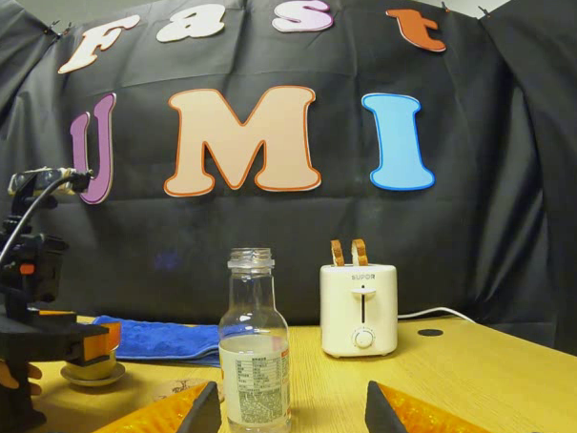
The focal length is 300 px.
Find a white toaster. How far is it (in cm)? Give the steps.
Position in the image: (357, 285)
Endpoints: (321, 311), (397, 309)
Apparent size = sqrt((397 - 321)^2 + (311 - 309)^2) = 76 px
Physical size ≈ 12.8 cm
Distance = focal length * physical size / apparent size = 300 * 12.8 / 76 = 50.5 cm
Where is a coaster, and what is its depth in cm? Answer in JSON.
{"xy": [119, 369], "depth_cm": 34.3}
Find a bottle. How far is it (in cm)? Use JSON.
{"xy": [255, 342], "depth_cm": 24.1}
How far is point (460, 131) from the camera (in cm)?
71.3
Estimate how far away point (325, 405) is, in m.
0.324
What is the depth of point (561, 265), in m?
0.635
